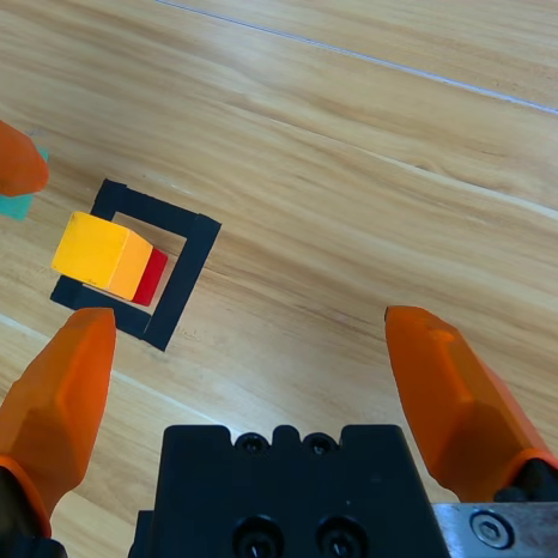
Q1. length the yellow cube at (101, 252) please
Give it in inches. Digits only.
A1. 2.1

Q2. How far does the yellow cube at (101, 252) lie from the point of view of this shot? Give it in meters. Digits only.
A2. 0.270

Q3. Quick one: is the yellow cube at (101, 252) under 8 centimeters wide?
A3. Yes.

